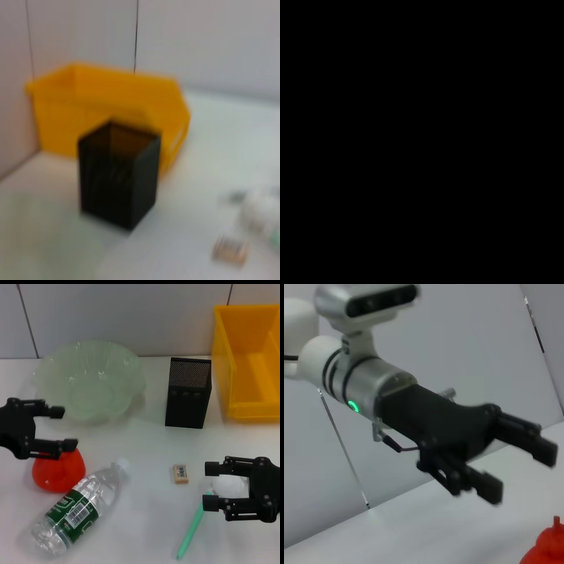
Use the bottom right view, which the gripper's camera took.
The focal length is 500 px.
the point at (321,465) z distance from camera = 34 inches
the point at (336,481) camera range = 35 inches
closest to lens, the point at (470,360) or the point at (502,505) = The point at (502,505)
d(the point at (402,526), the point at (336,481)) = 7 inches
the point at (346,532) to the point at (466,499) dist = 8 inches
